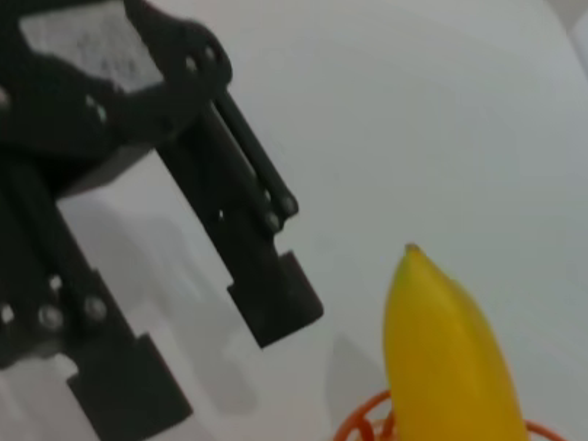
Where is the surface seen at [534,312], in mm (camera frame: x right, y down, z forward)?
(108, 41, 389)

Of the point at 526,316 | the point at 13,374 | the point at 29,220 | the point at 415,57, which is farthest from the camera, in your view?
the point at 415,57

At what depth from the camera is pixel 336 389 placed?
12.09 inches

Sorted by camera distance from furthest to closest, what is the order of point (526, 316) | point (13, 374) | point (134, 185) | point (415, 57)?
point (415, 57) → point (526, 316) → point (134, 185) → point (13, 374)

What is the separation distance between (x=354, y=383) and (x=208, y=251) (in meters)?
0.071

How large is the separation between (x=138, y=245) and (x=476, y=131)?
0.727 ft

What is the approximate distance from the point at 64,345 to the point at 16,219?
2.5cm

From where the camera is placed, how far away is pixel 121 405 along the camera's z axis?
0.546ft

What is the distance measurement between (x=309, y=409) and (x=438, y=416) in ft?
0.230

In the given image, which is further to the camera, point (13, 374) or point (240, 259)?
point (13, 374)

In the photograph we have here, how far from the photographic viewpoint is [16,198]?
164 mm

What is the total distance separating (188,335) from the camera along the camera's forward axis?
11.53 inches

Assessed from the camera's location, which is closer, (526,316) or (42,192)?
(42,192)

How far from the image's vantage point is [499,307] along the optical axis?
14.91 inches

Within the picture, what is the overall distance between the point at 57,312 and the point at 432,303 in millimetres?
118

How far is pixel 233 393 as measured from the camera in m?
0.287

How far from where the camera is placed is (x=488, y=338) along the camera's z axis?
24.6 cm

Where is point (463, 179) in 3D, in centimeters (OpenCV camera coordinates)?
(8.3, -2.0, 42.8)

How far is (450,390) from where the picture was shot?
9.30 inches

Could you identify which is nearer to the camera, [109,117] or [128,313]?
[109,117]

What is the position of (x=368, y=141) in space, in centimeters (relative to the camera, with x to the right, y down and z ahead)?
(3.5, -3.7, 41.0)

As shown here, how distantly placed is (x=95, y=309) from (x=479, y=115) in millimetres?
346

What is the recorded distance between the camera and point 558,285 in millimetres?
410
